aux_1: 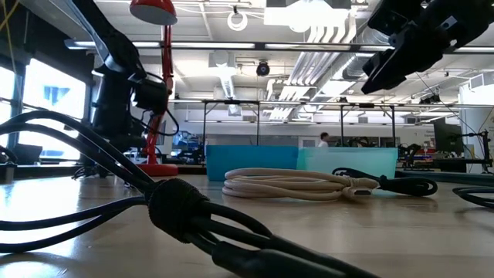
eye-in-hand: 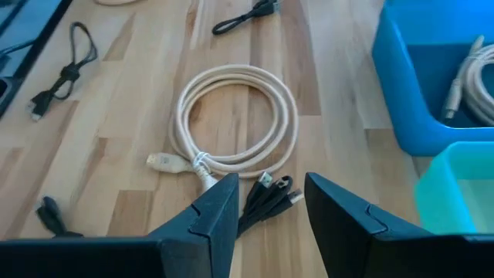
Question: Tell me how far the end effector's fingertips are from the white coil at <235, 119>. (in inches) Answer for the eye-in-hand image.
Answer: 7.8

